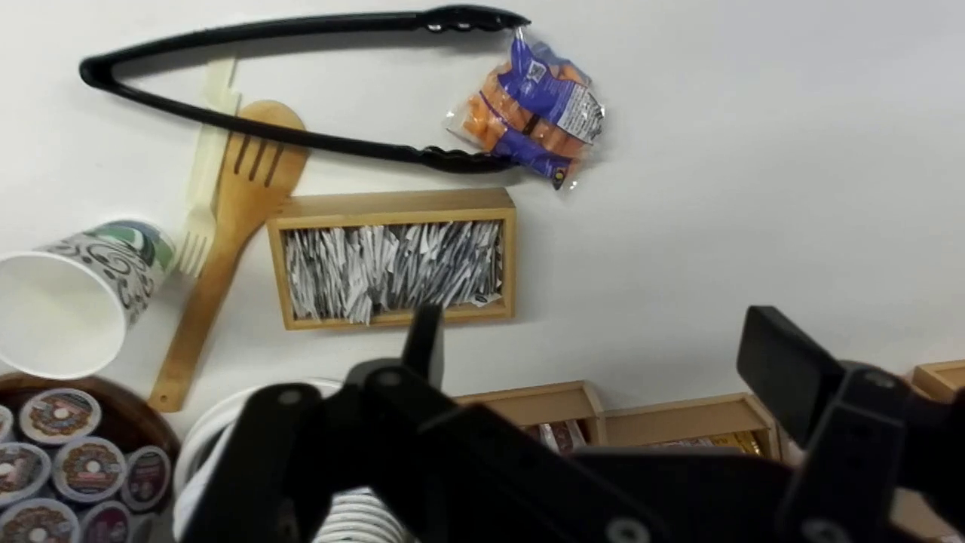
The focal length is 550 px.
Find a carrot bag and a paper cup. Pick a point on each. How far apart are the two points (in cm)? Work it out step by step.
Carrot bag: pixel (531, 118), depth ~ 41.5 cm
Paper cup: pixel (78, 283), depth ~ 38.3 cm
Difference in the image plane ~ 33.9 cm
Depth difference = 41.5 - 38.3 = 3.2 cm
Total distance = sqrt(difference in the image plane**2 + depth difference**2) = sqrt(33.9**2 + 3.2**2) = 34.1 cm
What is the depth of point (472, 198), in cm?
43.5
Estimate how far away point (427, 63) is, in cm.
41.5
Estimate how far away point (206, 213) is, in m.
0.44
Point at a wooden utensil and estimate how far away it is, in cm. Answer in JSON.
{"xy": [262, 164], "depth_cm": 43.2}
